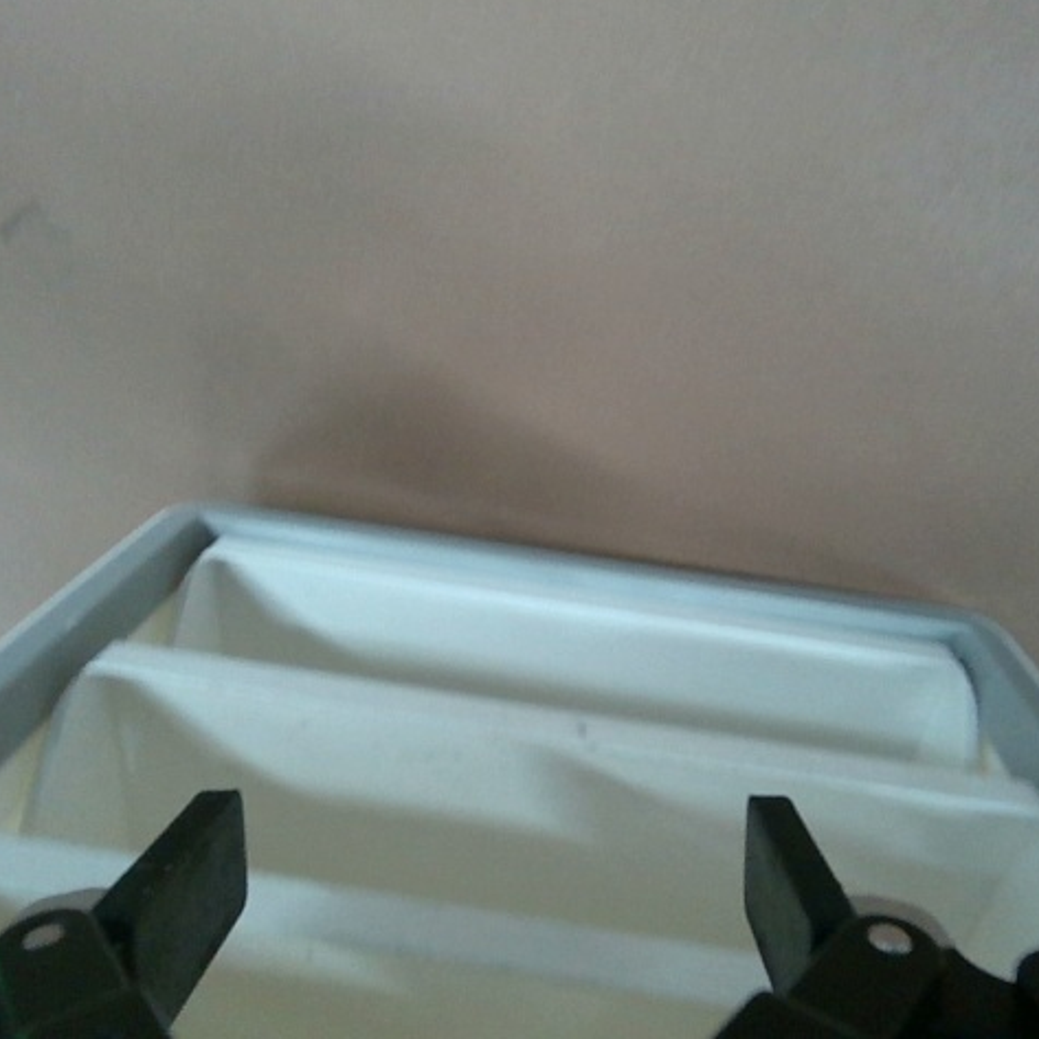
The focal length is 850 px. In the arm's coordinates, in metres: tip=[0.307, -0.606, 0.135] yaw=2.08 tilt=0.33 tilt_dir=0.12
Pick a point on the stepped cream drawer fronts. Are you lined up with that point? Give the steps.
Stepped cream drawer fronts: at (565, 754)
Where the gripper would land: (566, 557)
Gap right in the image ~ 0.008 m
Gap up in the image ~ -0.019 m
Image right, in the arm's axes = (cos(yaw), sin(yaw)) = (cos(2.08), sin(2.08)) = (-0.487, 0.873)
Image up, in the arm's axes = (-sin(yaw), cos(yaw)) = (-0.873, -0.487)
Move = gap right * image right + gap up * image up = 0.008 * (-0.487, 0.873) + (-0.019) * (-0.873, -0.487) = (0.013, 0.016) m
Goal = tip + move = (0.307, -0.606) + (0.013, 0.016) = (0.320, -0.590) m
Distance to move = sqrt(0.013**2 + 0.016**2) = 0.021 m
Lined up (within 0.02 m)? 0.021 >= 0.02, so no
